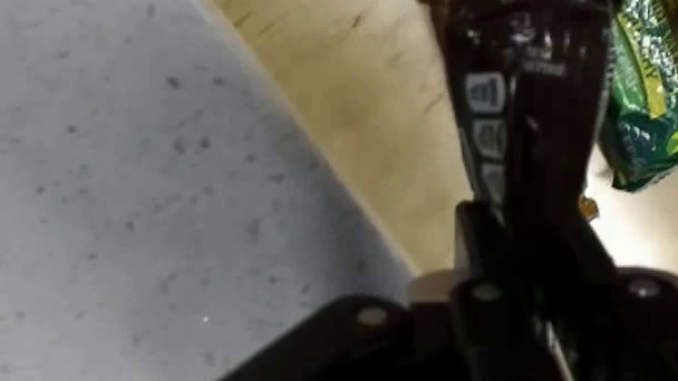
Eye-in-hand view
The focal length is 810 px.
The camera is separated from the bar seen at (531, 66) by 14 centimeters.
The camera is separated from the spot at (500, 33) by 14 centimeters.
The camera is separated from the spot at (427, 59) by 35 centimeters.
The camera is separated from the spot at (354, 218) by 21 centimeters.
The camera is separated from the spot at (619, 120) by 34 centimeters.
